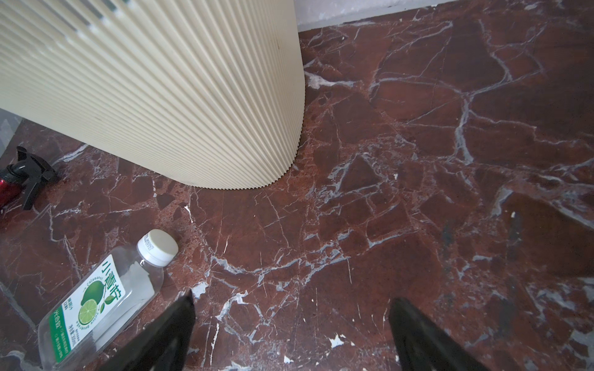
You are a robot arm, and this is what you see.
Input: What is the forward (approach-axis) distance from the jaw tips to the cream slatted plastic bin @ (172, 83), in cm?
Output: ~5.7 cm
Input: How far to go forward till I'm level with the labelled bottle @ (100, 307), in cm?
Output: ~8.4 cm
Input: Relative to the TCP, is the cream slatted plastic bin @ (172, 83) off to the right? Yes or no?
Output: no
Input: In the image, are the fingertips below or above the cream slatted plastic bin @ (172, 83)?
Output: below
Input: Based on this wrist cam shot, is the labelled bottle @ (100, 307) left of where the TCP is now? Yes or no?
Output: yes
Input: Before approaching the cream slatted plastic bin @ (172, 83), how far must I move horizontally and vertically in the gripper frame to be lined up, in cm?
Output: left 5.8 cm, then up 8.4 cm
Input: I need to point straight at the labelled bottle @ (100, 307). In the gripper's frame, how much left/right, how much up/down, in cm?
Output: left 19.8 cm, then down 11.8 cm
